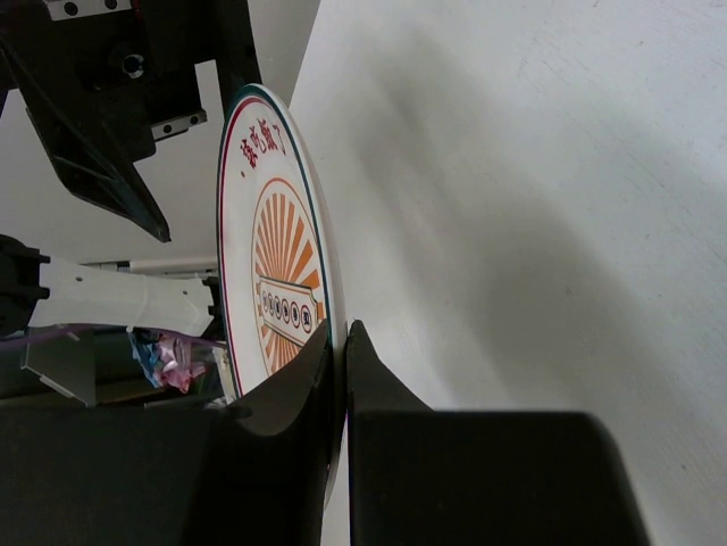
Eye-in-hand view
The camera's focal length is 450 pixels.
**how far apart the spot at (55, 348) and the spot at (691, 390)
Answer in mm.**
1075 mm

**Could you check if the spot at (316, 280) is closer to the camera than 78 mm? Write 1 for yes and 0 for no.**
0

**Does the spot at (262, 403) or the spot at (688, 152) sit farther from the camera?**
The spot at (688, 152)

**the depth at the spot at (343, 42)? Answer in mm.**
538 mm

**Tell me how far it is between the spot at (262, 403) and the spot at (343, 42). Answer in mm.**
553 mm

